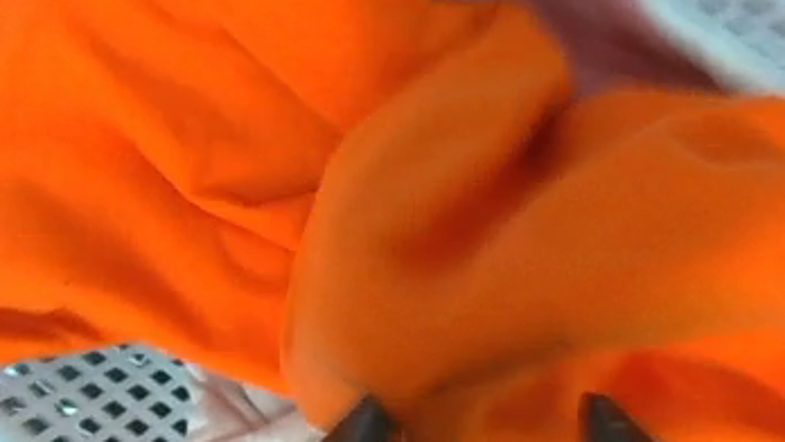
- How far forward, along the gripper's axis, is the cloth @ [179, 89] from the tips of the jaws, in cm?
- Approx. 13.5 centimetres.
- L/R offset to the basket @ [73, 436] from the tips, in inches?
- 5.3 inches left.
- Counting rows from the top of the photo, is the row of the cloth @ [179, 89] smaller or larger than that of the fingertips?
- Smaller.
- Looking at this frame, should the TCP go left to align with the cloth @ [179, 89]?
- Yes.
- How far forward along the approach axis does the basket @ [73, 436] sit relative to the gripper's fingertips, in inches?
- Approx. 2.7 inches.
